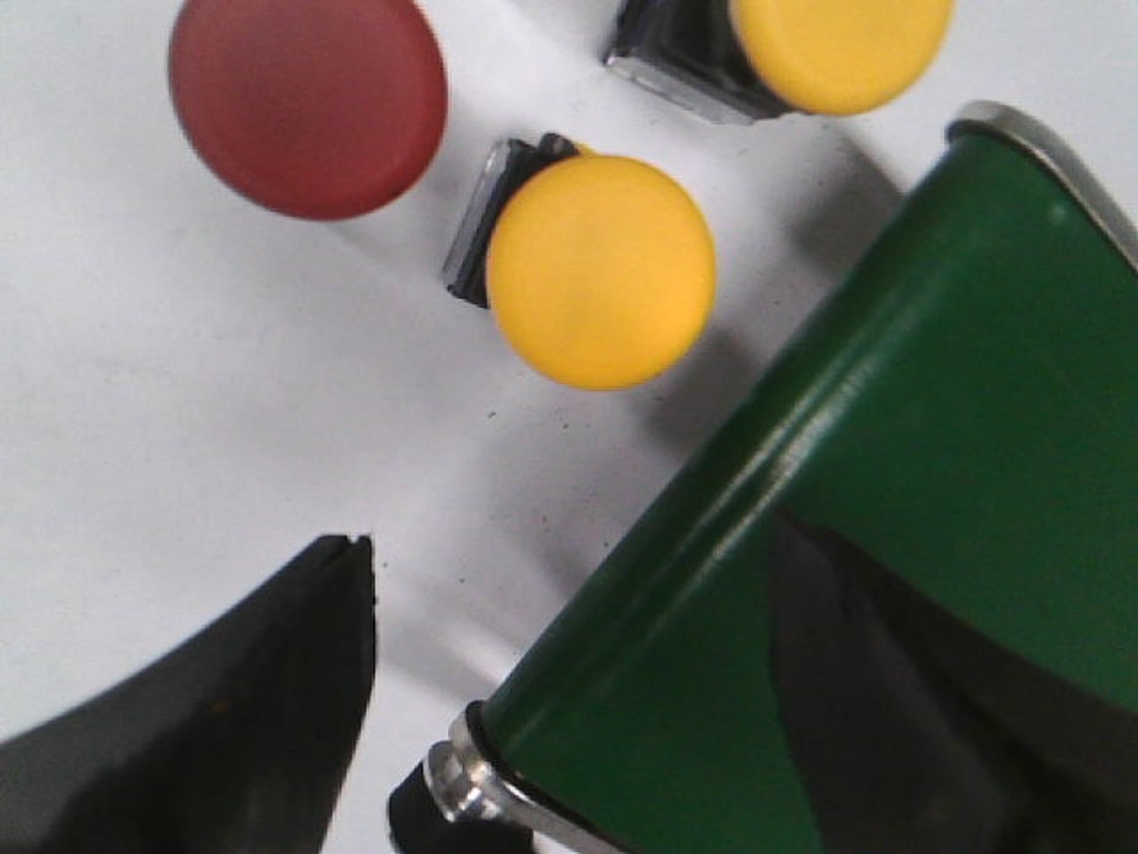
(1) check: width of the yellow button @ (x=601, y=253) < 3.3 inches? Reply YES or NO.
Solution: YES.
